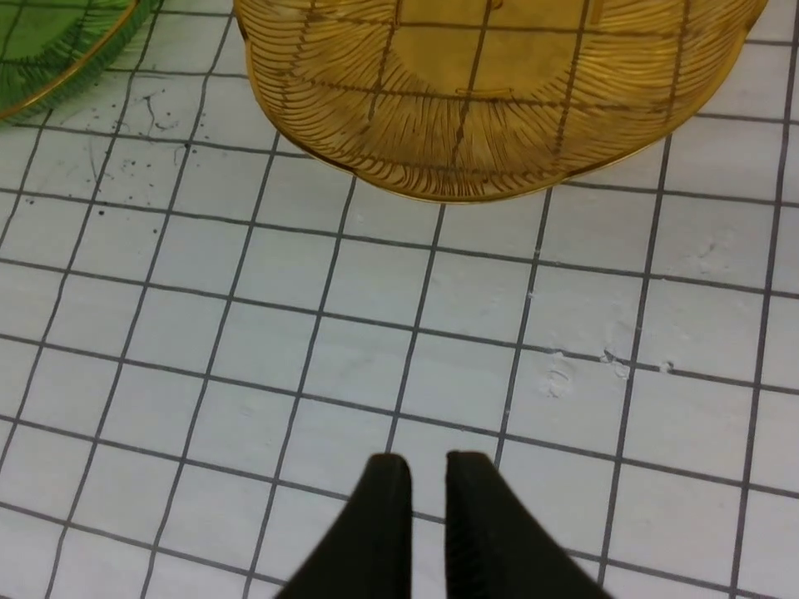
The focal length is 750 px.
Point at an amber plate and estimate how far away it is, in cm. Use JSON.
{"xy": [445, 96], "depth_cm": 37.8}
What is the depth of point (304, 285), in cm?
36.8
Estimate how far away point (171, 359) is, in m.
0.372
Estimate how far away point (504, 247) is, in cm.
34.9
